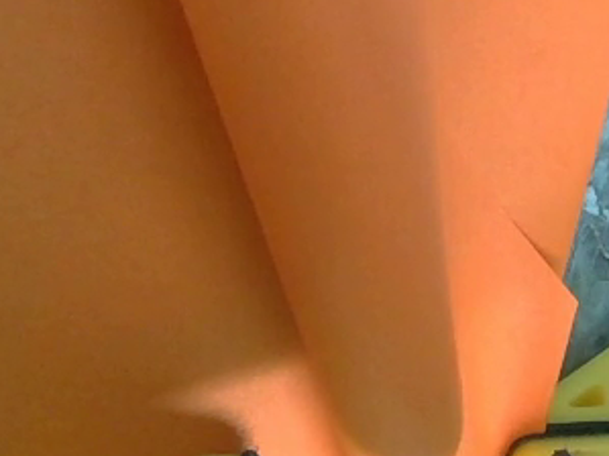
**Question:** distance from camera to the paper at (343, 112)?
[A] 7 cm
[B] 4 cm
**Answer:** [A] 7 cm

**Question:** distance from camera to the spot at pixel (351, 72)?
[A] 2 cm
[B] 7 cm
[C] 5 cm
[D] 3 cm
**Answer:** [B] 7 cm

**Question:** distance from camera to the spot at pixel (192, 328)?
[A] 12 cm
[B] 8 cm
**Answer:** [B] 8 cm

